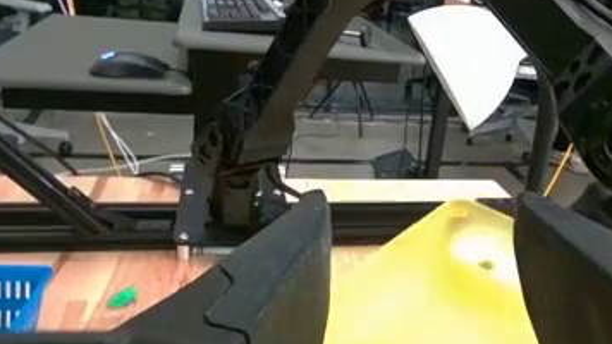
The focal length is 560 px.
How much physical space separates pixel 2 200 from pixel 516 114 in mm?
3223

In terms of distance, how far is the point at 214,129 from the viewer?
59.4cm

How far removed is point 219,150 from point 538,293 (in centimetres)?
52.4

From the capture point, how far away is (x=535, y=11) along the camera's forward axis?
0.297 metres

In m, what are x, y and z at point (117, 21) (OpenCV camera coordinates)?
(-0.452, -0.368, 1.395)

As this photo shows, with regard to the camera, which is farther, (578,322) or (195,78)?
(195,78)

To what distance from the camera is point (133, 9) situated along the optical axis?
10.005 ft

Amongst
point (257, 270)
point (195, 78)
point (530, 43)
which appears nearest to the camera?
point (257, 270)

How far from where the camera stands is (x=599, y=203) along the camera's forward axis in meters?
0.289

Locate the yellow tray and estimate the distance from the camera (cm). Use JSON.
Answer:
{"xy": [452, 310], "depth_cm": 55.1}

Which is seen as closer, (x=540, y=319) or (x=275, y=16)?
(x=540, y=319)

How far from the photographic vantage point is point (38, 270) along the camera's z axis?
0.482 metres

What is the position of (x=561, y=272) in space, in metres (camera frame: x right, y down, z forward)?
(0.039, 0.015, 0.081)

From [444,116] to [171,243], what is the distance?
7.573ft

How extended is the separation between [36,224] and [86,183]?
140 mm

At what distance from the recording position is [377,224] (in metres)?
0.685

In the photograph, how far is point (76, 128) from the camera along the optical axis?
302.2 cm

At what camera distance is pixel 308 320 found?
0.085 m
